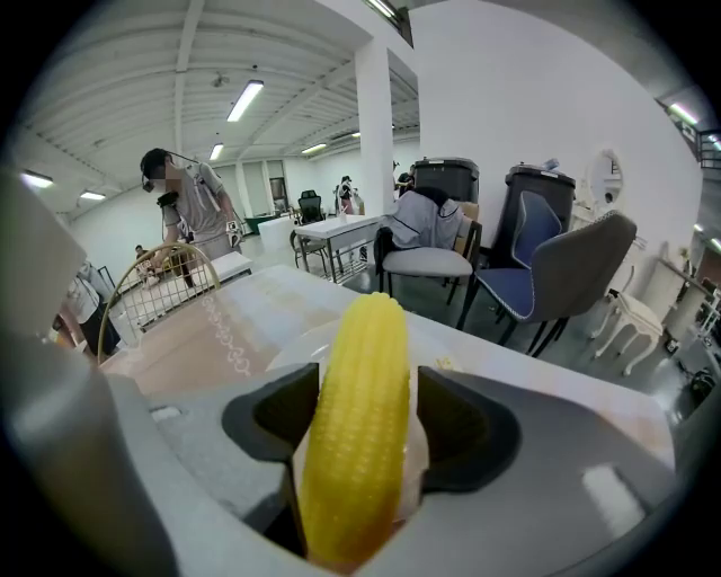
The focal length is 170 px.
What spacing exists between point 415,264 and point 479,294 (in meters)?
0.900

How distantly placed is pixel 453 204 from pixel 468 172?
0.655 metres

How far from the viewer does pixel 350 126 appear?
135.88 inches

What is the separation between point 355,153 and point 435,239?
4931 millimetres

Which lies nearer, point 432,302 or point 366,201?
point 432,302

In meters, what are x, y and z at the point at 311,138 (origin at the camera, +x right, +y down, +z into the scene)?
(-1.513, -4.225, 3.897)

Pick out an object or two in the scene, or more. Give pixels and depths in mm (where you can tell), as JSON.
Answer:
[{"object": "padded grey chair", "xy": [434, 263], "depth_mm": 773}, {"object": "blue chair", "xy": [540, 287]}]

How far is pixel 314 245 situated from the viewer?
2.148 metres

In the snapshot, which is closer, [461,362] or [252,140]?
[461,362]

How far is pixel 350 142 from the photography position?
13.479 feet

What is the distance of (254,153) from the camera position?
389.4cm

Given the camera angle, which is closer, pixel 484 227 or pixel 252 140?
pixel 484 227

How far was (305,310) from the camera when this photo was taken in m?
0.209

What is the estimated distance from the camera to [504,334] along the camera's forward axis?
0.534 meters

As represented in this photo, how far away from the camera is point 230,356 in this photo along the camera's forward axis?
0.478 ft

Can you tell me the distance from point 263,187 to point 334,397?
6.654 m

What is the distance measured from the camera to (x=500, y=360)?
131 mm

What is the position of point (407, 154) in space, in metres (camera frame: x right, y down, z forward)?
(1.196, -3.538, 3.919)
